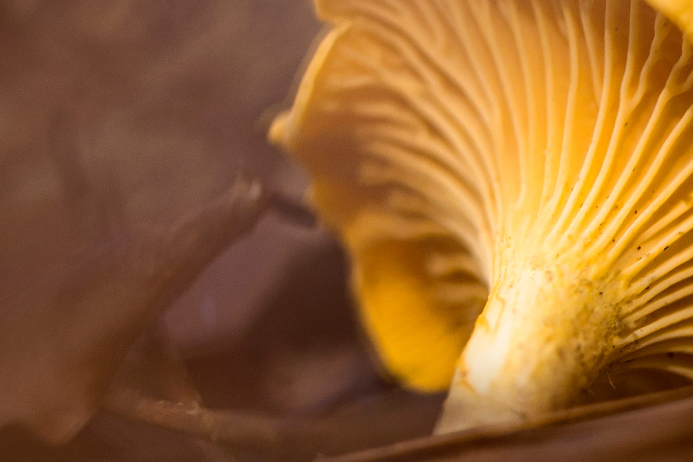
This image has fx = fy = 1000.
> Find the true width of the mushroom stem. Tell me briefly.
I'd say 0.008 meters.
